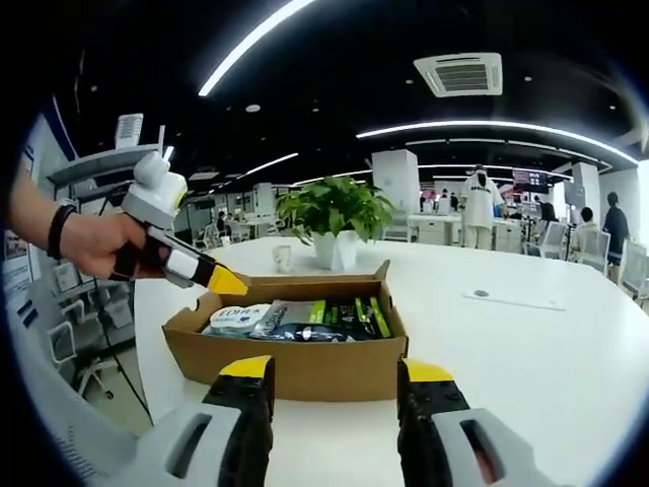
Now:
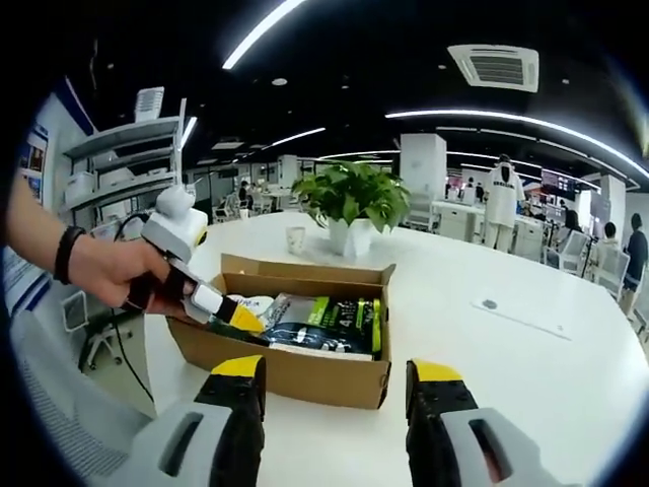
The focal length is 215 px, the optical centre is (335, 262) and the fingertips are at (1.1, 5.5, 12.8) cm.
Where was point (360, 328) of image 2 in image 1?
[363, 321]
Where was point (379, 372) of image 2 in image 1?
[398, 351]
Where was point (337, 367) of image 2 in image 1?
[352, 353]
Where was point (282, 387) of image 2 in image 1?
[290, 388]
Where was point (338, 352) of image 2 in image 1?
[349, 341]
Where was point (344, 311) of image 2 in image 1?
[343, 311]
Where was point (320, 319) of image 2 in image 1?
[322, 318]
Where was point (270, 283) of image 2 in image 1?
[264, 292]
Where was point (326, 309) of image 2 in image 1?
[325, 310]
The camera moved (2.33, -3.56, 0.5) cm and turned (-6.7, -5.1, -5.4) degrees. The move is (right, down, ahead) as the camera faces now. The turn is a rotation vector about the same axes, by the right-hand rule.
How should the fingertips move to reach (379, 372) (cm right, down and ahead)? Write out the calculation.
Match in image 1: (398, 351)
Lens distortion: too large to triangulate
Depth by eye ≈ 17.9 cm
Right of the camera ≈ 4.1 cm
Down from the camera ≈ 10.4 cm
Offset = (right, down, depth) − fingertips = (4.1, 10.4, 17.9) − (1.1, 5.5, 12.8) = (3.0, 4.9, 5.1) cm
Would the fingertips close on that exact spot? no
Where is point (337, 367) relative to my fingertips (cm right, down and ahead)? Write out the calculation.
Match in image 1: (352, 353)
Lens distortion: too large to triangulate
Depth by eye ≈ 18.4 cm
Right of the camera ≈ 0.1 cm
Down from the camera ≈ 9.9 cm
Offset = (right, down, depth) − fingertips = (0.1, 9.9, 18.4) − (1.1, 5.5, 12.8) = (-1.0, 4.4, 5.6) cm
Would the fingertips close on that exact spot? no
